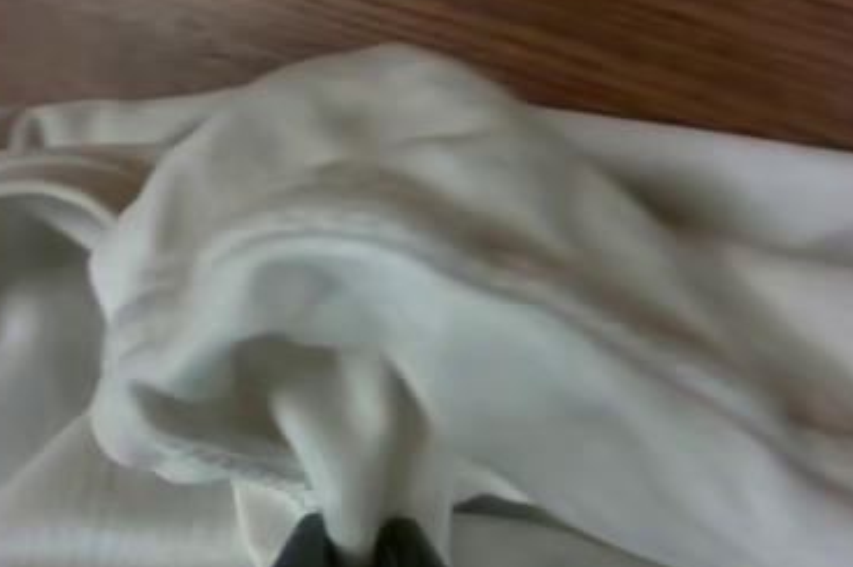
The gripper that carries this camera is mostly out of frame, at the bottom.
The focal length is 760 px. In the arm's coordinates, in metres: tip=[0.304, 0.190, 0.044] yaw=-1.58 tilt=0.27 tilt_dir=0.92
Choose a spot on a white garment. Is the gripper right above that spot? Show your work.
White garment: at (361, 291)
Where the gripper would land: (433, 380)
Gap right in the image ≈ -0.005 m
Gap up in the image ≈ 0.029 m
Image right, in the arm's axes = (cos(yaw), sin(yaw)) = (cos(-1.58), sin(-1.58)) = (-0.009, -1.000)
Image up, in the arm's axes = (-sin(yaw), cos(yaw)) = (1.000, -0.009)
Move = gap right * image right + gap up * image up = -0.005 * (-0.009, -1.000) + 0.029 * (1.000, -0.009) = (0.029, 0.005) m
Goal = tip + move = (0.304, 0.190) + (0.029, 0.005) = (0.333, 0.195) m
Length of the move = sqrt(0.029^2 + 0.005^2) = 0.029 m
Lined up (within 0.02 m)? 0.029 >= 0.02, so no
